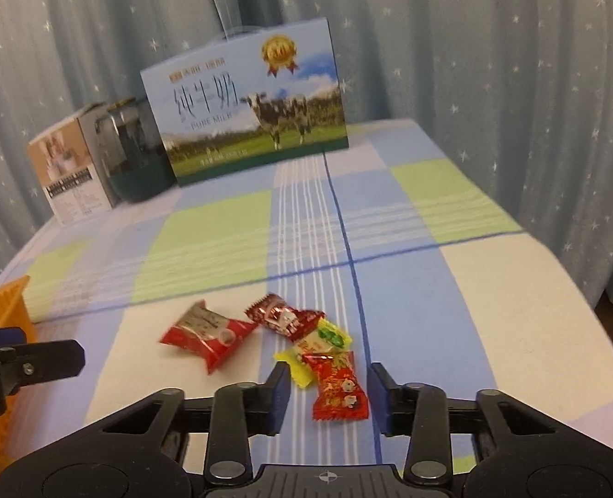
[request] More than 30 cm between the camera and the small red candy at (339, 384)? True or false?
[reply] false
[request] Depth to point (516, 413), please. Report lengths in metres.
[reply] Roughly 0.07 m.
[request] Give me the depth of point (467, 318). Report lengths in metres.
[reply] The camera is 0.22 m from point (467, 318).
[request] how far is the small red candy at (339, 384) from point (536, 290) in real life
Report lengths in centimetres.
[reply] Close to 17 cm.
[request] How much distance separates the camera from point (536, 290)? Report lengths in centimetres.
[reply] Roughly 22 cm.
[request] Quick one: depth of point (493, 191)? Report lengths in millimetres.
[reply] That's 746 mm.
